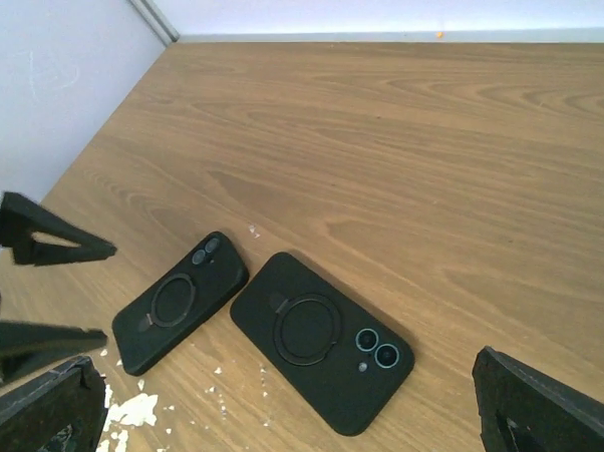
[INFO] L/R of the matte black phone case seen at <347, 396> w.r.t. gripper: right
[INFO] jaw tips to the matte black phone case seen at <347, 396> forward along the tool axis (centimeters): 12
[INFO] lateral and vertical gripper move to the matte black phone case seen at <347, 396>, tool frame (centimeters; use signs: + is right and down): (4, 13)
